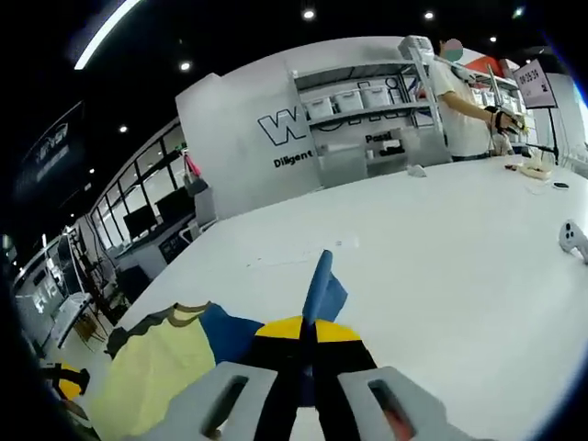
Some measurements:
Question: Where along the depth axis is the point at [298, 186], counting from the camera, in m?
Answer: 2.62 metres

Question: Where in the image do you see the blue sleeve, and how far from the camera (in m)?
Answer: [320, 280], 0.14 metres

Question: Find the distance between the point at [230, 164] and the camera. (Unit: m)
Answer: 2.49 metres

